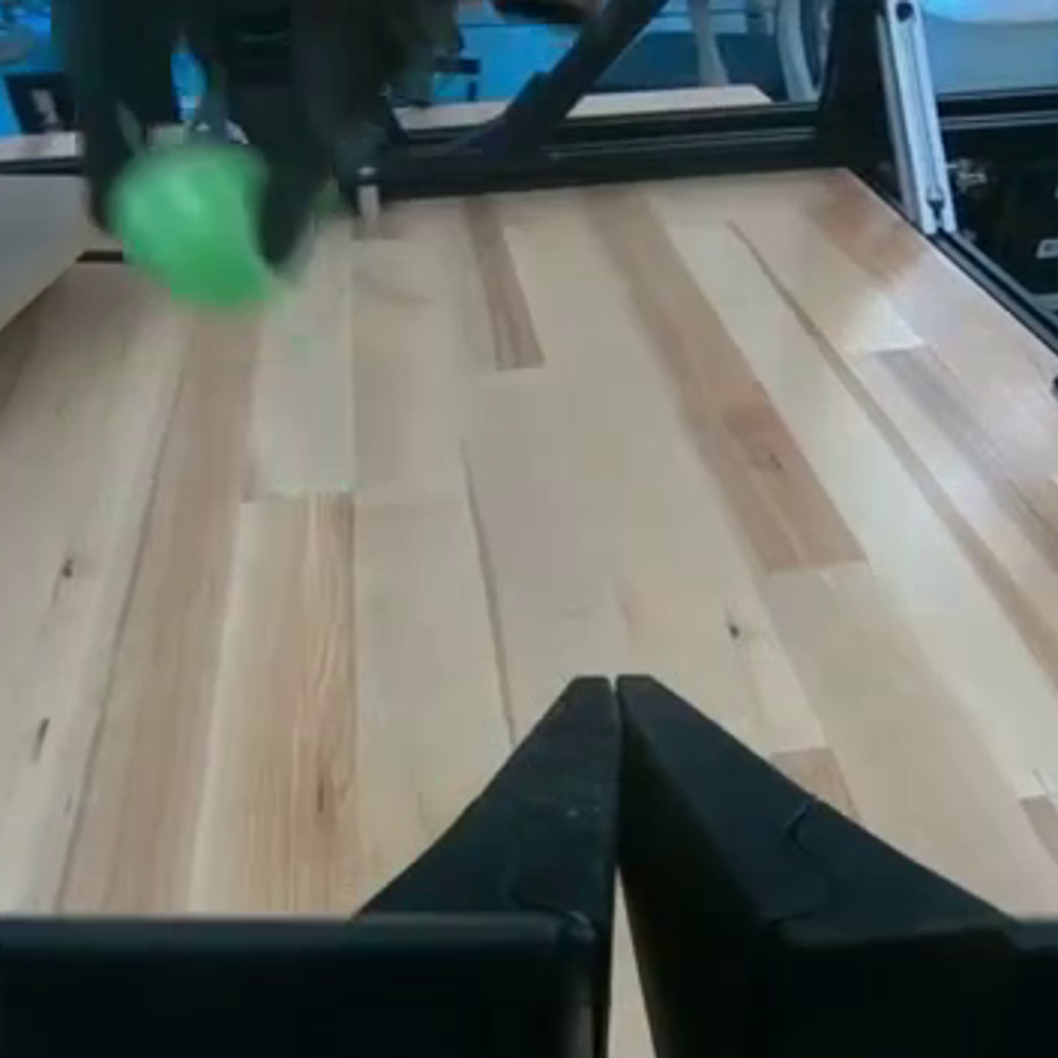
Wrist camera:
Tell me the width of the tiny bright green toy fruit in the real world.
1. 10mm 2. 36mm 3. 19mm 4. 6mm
2.
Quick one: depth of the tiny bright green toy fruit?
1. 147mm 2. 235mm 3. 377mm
2.
